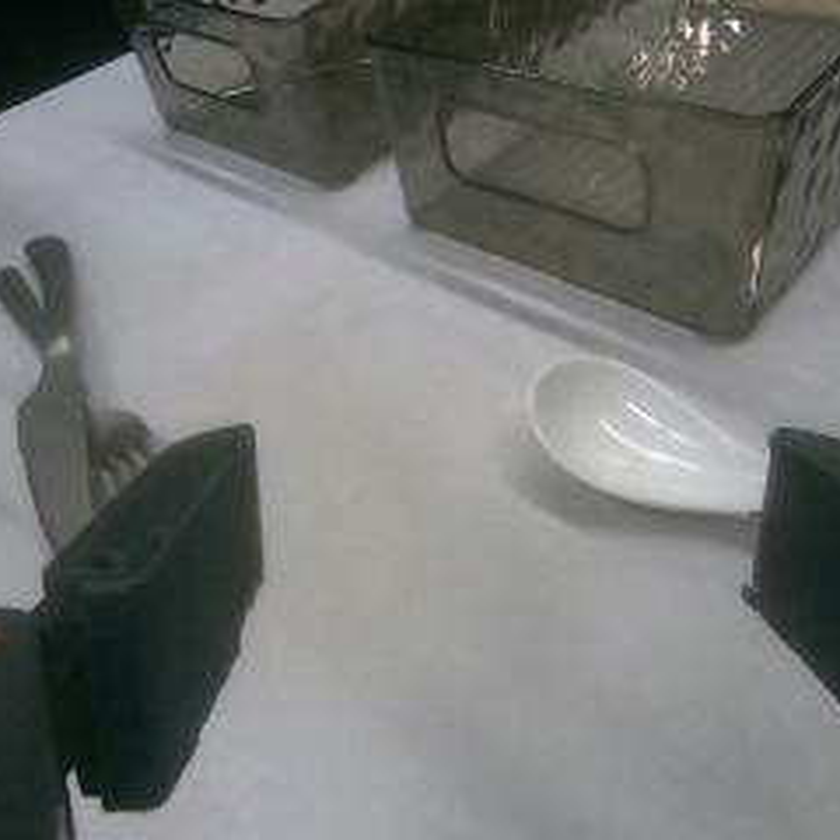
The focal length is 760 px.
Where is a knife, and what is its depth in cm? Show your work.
Location: (50, 411)
Opposite edges: (25, 397), (81, 392)
Span in the image = sqrt((81 - 25)^2 + (397 - 392)^2) = 56 px
Actual span: about 1.9 cm
Depth = focal length * actual span / span in the image = 760 * 1.9 / 56 = 25.8 cm
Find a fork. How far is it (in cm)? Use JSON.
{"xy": [124, 446], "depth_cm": 25.3}
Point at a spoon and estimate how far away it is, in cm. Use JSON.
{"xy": [624, 432], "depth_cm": 21.8}
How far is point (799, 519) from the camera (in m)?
0.090
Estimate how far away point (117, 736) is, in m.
0.066
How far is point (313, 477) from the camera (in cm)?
23.4
